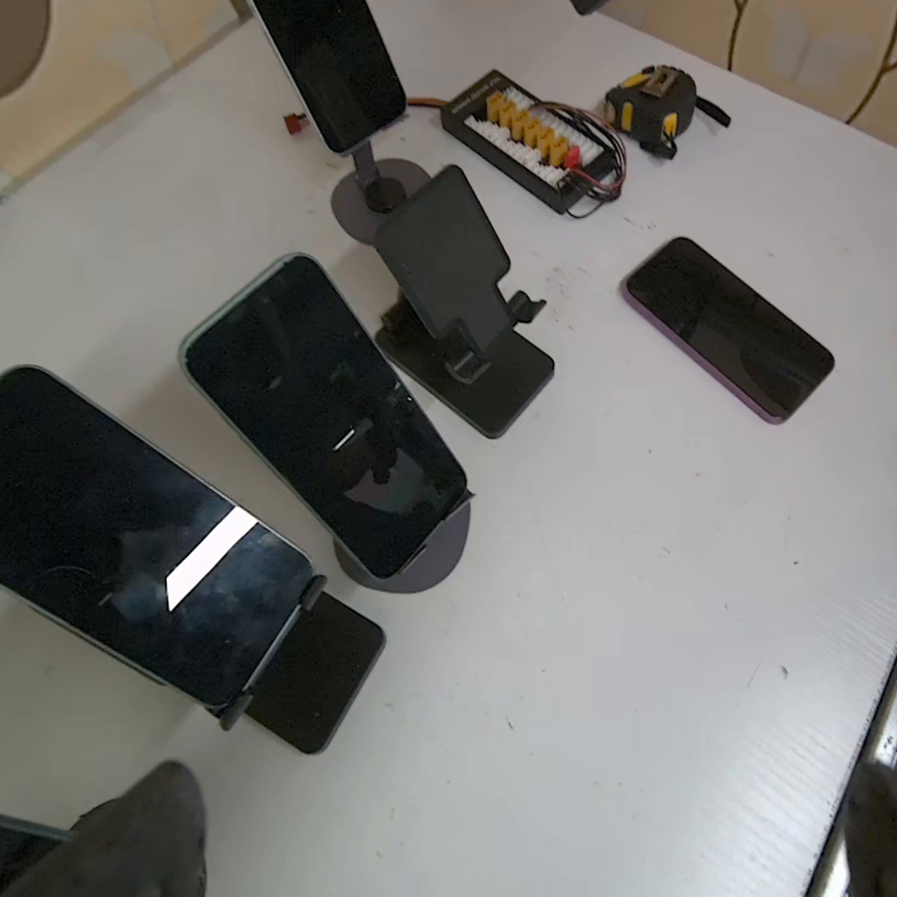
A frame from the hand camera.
Measuring in pixels up from the bottom edge of the photo, is the tape measure at a lesser height than the purple phone? Answer: No.
If this photo were flipped top-to-bottom, on which side would the purple phone appear, right or left? Answer: Right.
Does the black phone stand at 306,688 lie within pixel columns 0 to width / 2? Answer: Yes.
A graduated filter darkens the photo progressively toward its bottom edge. Which of the tape measure or the purple phone gets darkened more? Answer: The purple phone.
